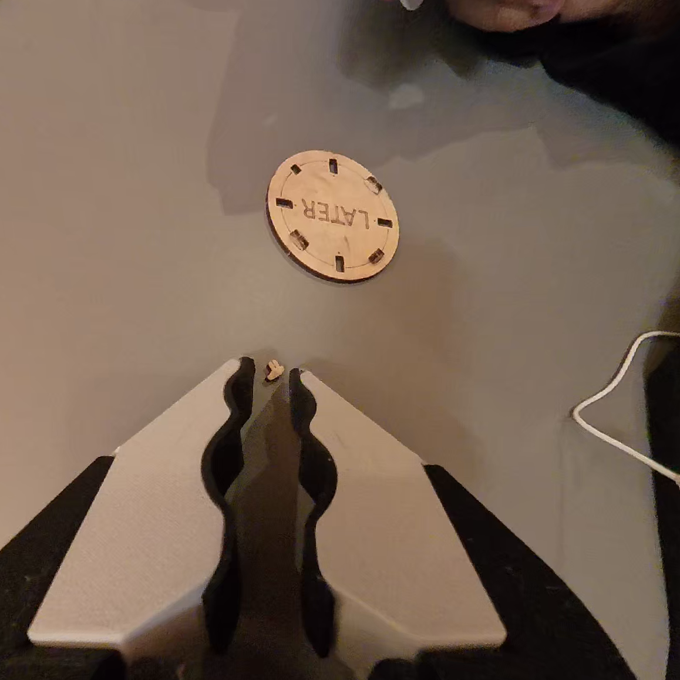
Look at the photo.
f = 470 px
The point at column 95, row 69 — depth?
16.7 cm
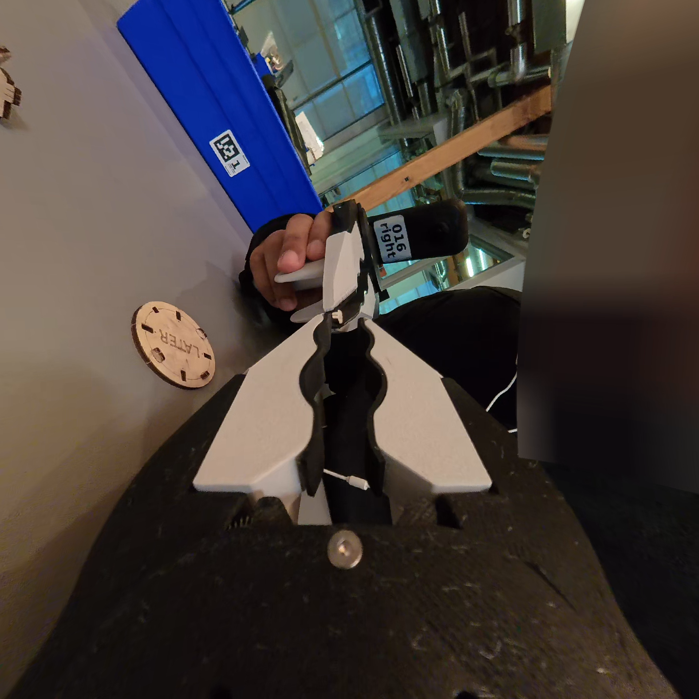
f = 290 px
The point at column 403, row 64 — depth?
412.7 cm
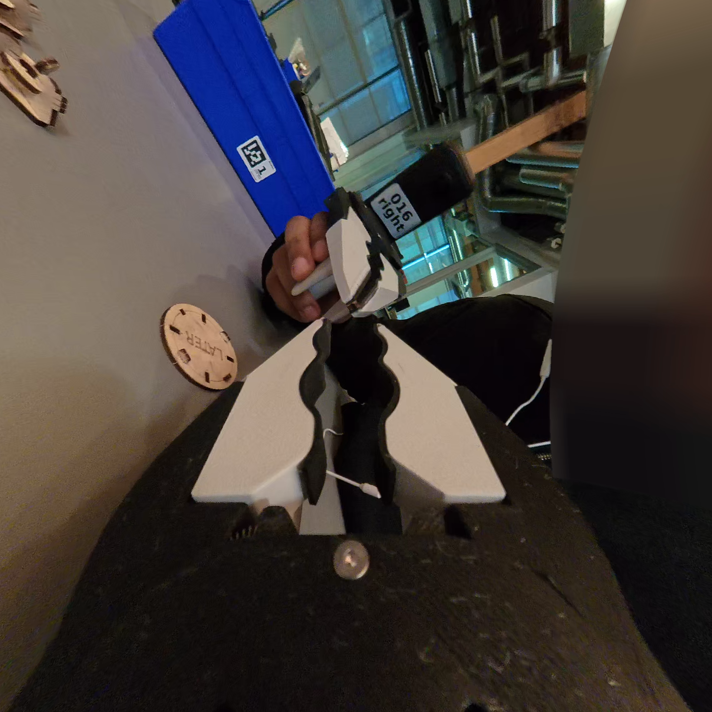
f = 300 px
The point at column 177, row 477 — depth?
6.7 cm
